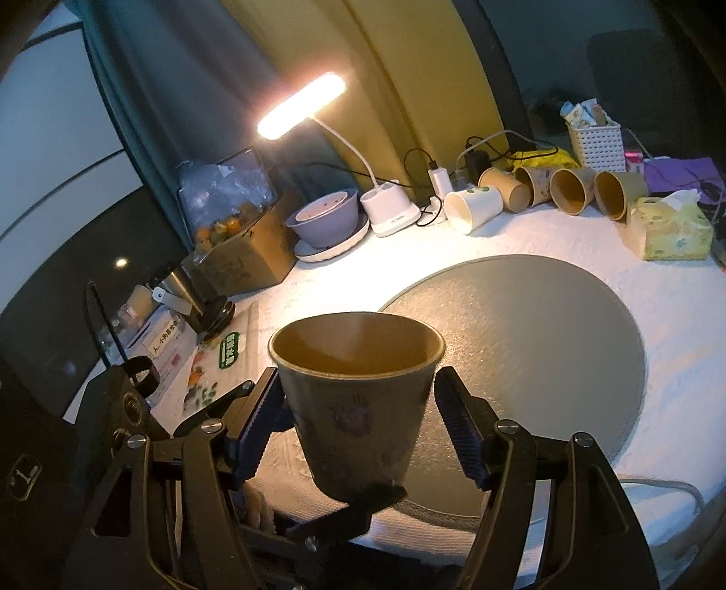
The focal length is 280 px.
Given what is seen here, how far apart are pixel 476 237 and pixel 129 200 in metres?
0.789

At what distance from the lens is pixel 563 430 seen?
5.85 inches

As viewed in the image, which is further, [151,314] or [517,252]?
[151,314]

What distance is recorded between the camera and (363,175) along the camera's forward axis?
55.8 centimetres

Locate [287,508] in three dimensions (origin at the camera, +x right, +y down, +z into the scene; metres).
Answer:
(-0.065, 0.190, 0.193)

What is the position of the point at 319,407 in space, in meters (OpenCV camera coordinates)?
(-0.013, 0.037, 0.087)

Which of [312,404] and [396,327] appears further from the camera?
[396,327]

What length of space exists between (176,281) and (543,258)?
0.635 meters

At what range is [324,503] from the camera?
18.9 cm

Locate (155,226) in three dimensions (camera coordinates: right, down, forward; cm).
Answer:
(-53.1, -18.5, 57.1)

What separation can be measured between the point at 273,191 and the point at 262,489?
606 millimetres

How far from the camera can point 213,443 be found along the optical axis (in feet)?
0.216

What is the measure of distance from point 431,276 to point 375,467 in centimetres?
31.0

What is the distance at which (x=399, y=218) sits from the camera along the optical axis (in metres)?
0.543

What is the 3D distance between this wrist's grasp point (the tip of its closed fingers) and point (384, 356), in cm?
1.5

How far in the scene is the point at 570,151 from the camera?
1.262 ft

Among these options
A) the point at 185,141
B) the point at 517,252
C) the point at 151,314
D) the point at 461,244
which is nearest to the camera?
the point at 517,252

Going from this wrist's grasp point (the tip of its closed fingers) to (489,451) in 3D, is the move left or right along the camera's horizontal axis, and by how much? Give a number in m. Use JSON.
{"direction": "right", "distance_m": 0.036}

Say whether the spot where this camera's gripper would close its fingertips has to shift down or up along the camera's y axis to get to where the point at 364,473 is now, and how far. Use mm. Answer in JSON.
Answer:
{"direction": "down", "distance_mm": 32}

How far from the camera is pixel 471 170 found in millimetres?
470

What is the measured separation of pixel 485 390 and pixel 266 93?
63.2cm

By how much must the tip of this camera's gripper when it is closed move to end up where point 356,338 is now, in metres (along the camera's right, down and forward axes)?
(-0.003, -0.016, 0.010)

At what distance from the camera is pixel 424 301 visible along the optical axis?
0.341 metres

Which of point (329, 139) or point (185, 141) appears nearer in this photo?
point (329, 139)

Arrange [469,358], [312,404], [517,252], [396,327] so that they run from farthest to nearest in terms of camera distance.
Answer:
1. [517,252]
2. [469,358]
3. [396,327]
4. [312,404]

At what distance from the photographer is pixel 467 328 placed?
0.905ft

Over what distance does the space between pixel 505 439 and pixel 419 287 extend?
0.308 meters
